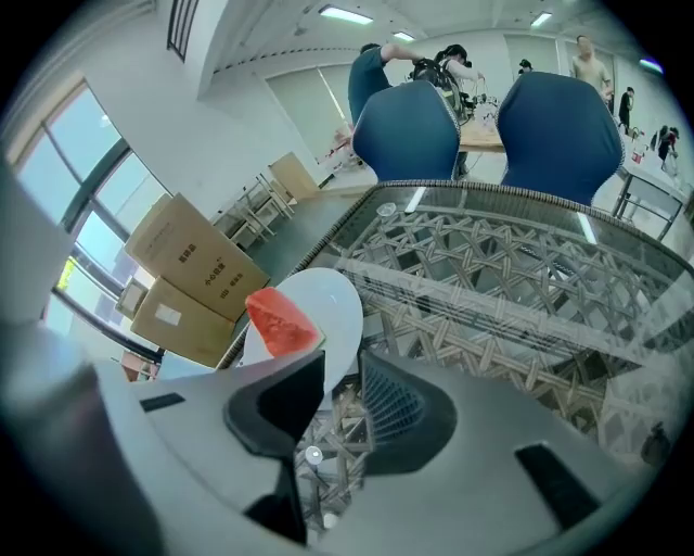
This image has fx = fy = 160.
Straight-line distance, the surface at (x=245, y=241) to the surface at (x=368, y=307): 271.1 cm.
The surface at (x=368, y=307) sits 17.1 cm from the camera.
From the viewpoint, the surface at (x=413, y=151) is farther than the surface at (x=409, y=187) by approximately 25.4 cm.
